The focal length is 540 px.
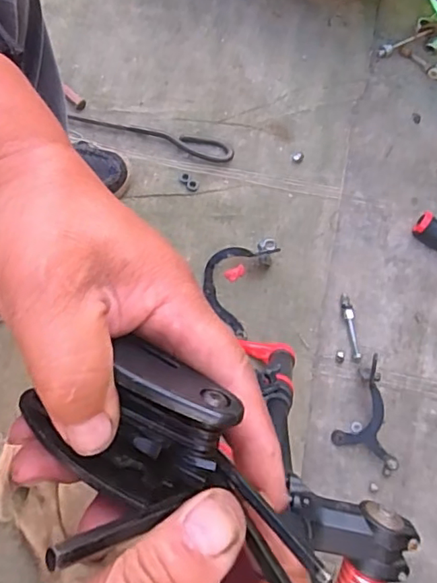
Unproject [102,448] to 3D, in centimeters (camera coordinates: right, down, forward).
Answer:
(-3.8, 4.9, 19.2)

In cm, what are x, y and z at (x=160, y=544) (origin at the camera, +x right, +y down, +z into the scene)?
(-1.6, 6.8, 17.0)

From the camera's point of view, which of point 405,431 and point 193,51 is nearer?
point 405,431

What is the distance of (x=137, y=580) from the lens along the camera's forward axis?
6.46 inches

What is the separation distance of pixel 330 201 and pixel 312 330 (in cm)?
18.0

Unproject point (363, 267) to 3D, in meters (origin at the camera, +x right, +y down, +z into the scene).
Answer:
(0.197, -0.038, 0.731)

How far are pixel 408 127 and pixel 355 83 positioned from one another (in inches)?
4.01

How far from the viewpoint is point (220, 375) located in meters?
0.202

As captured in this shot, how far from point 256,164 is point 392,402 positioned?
354 mm

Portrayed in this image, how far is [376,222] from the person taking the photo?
0.734 m

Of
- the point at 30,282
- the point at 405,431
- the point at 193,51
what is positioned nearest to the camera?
the point at 30,282

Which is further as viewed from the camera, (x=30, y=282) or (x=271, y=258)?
(x=271, y=258)

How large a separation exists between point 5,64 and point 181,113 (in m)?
0.558

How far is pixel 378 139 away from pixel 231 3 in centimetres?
32.6

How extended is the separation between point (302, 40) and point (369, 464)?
1.946 ft

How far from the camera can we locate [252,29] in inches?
30.94

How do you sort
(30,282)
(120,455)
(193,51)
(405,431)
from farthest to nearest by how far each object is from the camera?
1. (193,51)
2. (405,431)
3. (120,455)
4. (30,282)

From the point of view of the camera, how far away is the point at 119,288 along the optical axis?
200 mm

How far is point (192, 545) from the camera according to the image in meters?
0.168

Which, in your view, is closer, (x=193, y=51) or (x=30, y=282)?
(x=30, y=282)

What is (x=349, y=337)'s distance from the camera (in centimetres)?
70.9

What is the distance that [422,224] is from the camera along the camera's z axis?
0.709 m

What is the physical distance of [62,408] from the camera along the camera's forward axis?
0.181m
